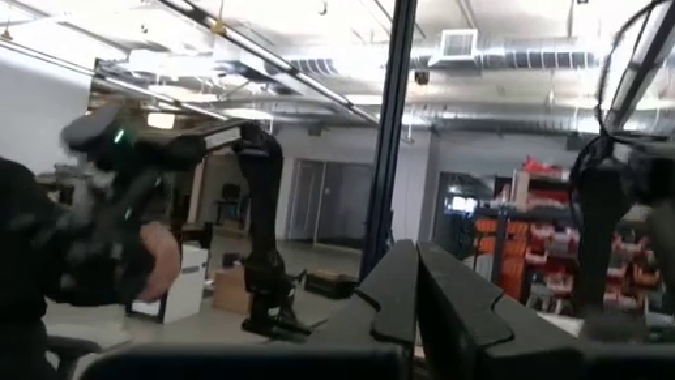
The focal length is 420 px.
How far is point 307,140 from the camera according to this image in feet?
17.090

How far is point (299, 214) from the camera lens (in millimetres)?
5141

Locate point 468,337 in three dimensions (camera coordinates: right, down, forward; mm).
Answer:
(20, 22, 63)

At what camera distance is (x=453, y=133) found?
16.275ft

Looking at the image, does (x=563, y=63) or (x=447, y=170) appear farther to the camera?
(x=447, y=170)

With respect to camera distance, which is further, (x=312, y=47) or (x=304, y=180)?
(x=304, y=180)

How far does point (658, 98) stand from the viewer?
3.658 metres

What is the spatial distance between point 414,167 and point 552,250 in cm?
289.3

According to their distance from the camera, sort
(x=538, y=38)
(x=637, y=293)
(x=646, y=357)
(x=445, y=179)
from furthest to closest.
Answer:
(x=445, y=179)
(x=538, y=38)
(x=637, y=293)
(x=646, y=357)

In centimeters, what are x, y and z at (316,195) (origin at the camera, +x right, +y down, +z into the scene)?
(-23.9, 6.2, 511.1)

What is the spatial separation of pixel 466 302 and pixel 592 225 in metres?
0.630

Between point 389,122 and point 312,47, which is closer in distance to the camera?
point 389,122

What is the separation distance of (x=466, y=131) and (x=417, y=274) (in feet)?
16.831

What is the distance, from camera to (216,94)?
5.317m

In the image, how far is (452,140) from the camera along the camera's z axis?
4.959m

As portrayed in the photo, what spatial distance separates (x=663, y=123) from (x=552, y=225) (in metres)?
2.439

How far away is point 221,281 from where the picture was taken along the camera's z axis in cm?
388.5

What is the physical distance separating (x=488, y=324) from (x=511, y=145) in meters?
5.131

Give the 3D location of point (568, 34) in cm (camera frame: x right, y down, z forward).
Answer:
(190.6, -128.2, 331.0)

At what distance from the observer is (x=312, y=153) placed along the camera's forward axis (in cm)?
517.3

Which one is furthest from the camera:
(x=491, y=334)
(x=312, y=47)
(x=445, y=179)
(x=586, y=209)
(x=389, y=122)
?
(x=445, y=179)

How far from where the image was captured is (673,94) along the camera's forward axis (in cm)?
361.3

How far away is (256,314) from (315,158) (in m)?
4.287
